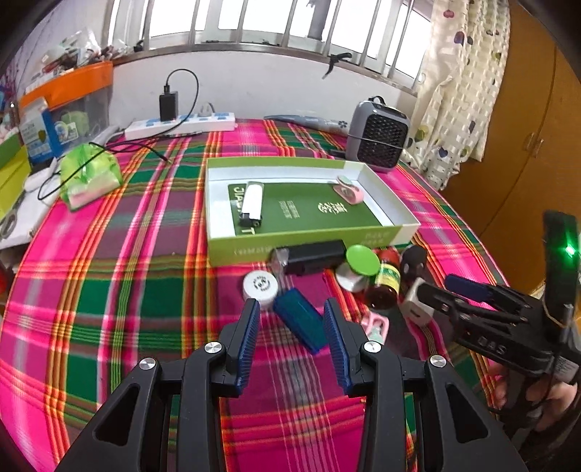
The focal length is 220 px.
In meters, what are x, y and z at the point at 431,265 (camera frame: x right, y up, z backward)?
(0.183, -0.023, -0.246)

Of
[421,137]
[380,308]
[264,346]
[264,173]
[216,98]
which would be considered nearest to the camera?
[264,346]

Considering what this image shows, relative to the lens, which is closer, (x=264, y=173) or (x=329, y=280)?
(x=329, y=280)

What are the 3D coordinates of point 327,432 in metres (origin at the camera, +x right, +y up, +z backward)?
(0.026, -0.127, -0.112)

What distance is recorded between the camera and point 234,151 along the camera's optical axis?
34.6cm

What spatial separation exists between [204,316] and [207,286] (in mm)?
27

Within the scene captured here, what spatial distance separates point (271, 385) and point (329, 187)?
0.27 metres

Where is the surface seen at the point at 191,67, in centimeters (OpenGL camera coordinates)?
(-28.0, 51.3, -44.0)

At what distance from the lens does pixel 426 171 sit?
2.897ft

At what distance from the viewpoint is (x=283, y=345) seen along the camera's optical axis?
0.15 meters

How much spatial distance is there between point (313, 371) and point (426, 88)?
0.85 metres

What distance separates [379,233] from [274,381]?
0.18 m

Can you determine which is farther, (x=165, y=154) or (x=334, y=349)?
(x=165, y=154)

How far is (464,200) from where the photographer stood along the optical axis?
0.84 m

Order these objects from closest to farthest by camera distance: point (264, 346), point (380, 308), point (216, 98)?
point (264, 346) < point (380, 308) < point (216, 98)

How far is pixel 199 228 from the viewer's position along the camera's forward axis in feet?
0.72

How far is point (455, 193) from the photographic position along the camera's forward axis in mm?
880

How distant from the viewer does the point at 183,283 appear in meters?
0.17

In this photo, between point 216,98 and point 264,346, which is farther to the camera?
point 216,98

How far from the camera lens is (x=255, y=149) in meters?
0.36

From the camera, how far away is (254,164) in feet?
0.92

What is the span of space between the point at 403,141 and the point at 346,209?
0.22 meters

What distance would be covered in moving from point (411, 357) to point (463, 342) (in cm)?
6.5
